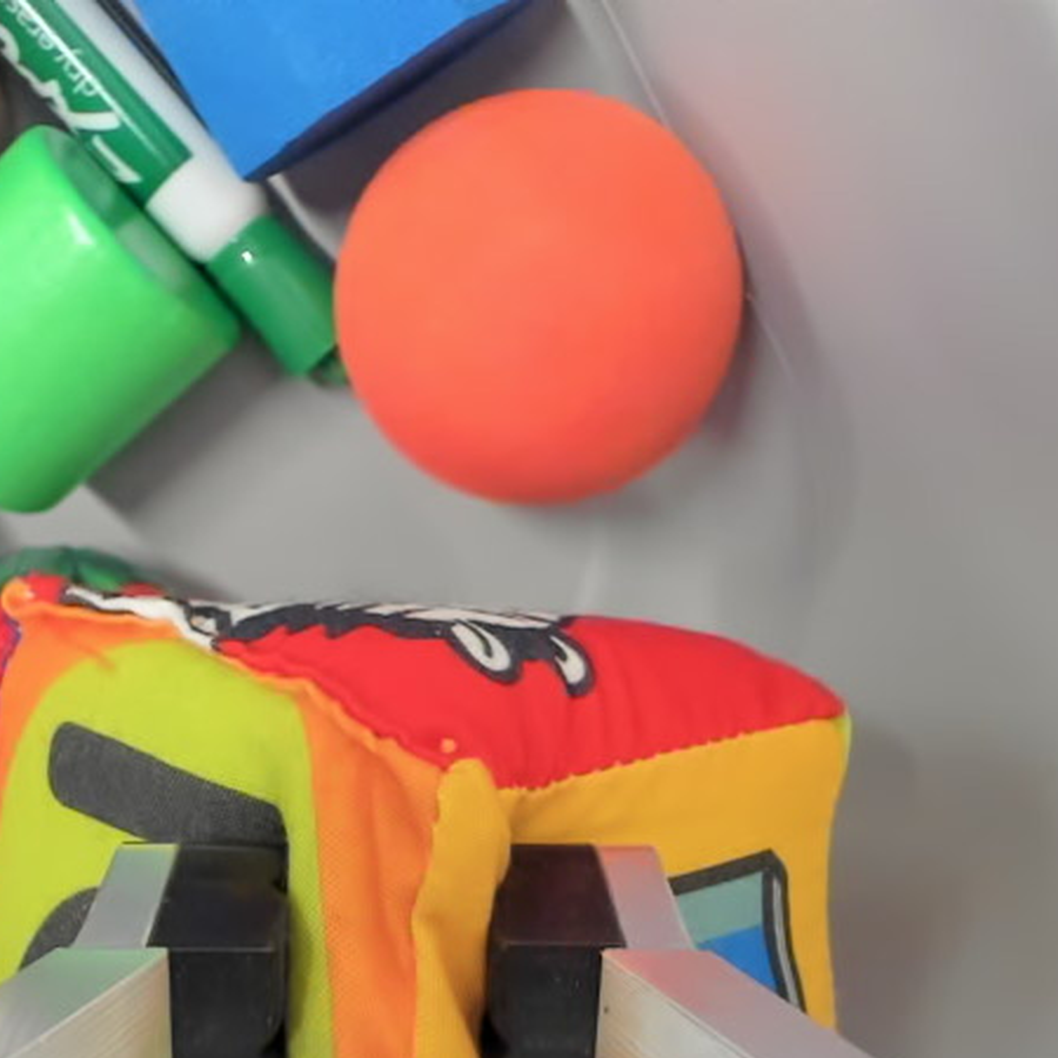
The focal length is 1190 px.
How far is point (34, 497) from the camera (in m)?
0.190
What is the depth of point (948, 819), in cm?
17.0
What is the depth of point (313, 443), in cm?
21.7
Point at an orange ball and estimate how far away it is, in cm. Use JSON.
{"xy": [544, 288], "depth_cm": 15.5}
